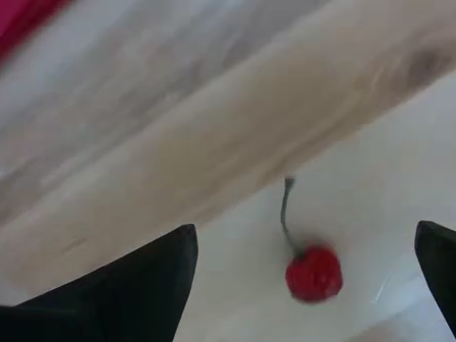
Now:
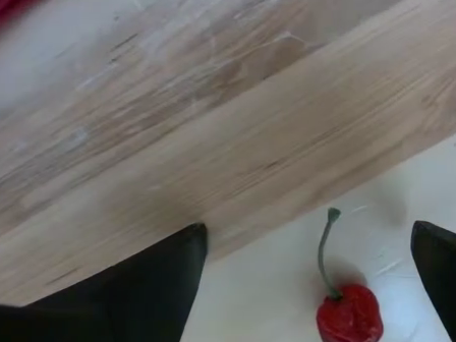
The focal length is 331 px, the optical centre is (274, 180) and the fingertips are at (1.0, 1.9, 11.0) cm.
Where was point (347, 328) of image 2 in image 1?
[310, 282]
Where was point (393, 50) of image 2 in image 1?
[328, 42]
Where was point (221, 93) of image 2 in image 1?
[190, 85]
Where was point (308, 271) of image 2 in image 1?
[275, 235]
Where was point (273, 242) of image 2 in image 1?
[242, 211]
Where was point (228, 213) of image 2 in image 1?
[204, 188]
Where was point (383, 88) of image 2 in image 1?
[323, 73]
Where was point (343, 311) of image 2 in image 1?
[306, 268]
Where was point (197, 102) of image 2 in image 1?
[171, 94]
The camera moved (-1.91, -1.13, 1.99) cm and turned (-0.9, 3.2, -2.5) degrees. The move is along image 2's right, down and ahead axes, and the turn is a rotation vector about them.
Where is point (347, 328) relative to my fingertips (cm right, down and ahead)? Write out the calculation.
In image 1: (310, 282)
Lens distortion: small
With the camera's turn undone = (310, 282) rotated by (0.9, -3.2, 2.5) degrees = (287, 277)
Disparity in x = 287 - 347 = -60 px
Pixels from centre = 287 - 274 = 13 px
Depth = (focal length × move right - pixels from centre × move ahead) / disparity = (331 × (-1.91) - 13 × 1.99) / (-60) = (-632.21 - 25.87) / (-60) = -658.08 / (-60) = 11.0 cm
Right of the camera = (x - centre x) × depth / focal length = (347 - 274) × 11.0 / 331 = 2.4 cm
Down from the camera = (y - centre y) × depth / focal length = (328 - 180) × 11.0 / 331 = 4.9 cm
Offset = (right, down, depth) - fingertips = (2.4, 4.9, 11.0) - (1.0, 1.9, 11.0) = (1.4, 3.0, 0.0) cm
Between the fingers? no
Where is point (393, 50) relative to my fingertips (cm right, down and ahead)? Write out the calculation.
In image 1: (328, 42)
Lens distortion: small
With the camera's turn undone = (328, 42) rotated by (0.9, -3.2, 2.5) degrees = (316, 39)
Disparity in x = 316 - 393 = -77 px
Pixels from centre = 316 - 274 = 42 px
Depth = (focal length × move right - pixels from centre × move ahead) / disparity = (331 × (-1.91) - 42 × 1.99) / (-77) = (-632.21 - 83.58) / (-77) = -715.79 / (-77) = 9.3 cm
Right of the camera = (x - centre x) × depth / focal length = (393 - 274) × 9.3 / 331 = 3.3 cm
Down from the camera = (y - centre y) × depth / focal length = (50 - 180) × 9.3 / 331 = -3.7 cm
Offset = (right, down, depth) - fingertips = (3.3, -3.7, 9.3) - (1.0, 1.9, 11.0) = (2.3, -5.6, -1.7) cm
Between the fingers? no
